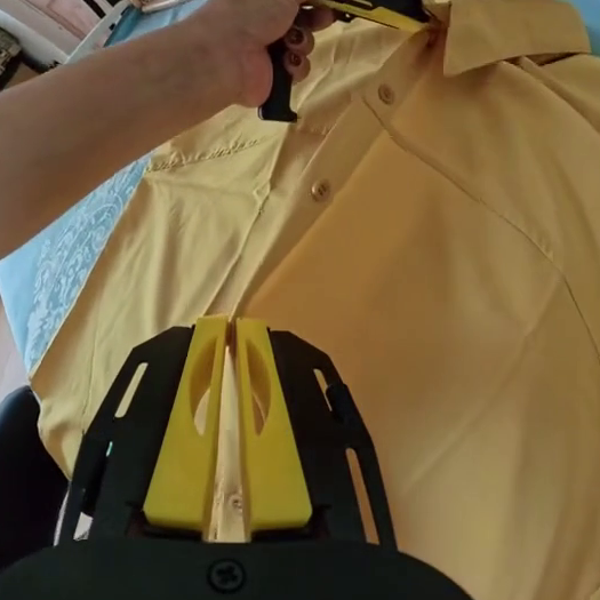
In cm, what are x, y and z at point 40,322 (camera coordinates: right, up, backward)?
(-42.6, -3.1, -41.3)

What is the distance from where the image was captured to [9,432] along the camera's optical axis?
1.050 feet

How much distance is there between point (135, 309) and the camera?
324 mm

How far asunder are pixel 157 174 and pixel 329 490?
0.41m

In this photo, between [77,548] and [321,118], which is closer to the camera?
[77,548]

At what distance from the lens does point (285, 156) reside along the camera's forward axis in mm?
293

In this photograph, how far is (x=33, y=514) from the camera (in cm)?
29.2

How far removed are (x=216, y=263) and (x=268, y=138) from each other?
146mm

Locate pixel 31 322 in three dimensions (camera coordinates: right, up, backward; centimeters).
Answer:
(-46.9, -3.3, -43.1)

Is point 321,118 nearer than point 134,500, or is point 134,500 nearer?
point 134,500

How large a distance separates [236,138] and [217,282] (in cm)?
17.9

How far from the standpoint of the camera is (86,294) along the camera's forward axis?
14.49 inches

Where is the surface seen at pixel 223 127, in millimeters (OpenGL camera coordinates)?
(-84, 213, -356)

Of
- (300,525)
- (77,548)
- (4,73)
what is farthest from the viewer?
(4,73)

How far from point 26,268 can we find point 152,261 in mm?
444

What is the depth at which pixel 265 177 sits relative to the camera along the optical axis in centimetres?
29.8

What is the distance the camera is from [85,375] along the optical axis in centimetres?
32.8

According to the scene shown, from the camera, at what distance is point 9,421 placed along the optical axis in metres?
0.33

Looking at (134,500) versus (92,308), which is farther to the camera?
(92,308)

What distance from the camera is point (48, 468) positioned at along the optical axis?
0.33m

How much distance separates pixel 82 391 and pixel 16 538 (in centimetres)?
27.9

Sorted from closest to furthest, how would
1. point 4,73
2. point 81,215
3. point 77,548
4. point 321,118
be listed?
point 77,548
point 321,118
point 81,215
point 4,73

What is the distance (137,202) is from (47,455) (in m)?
0.40
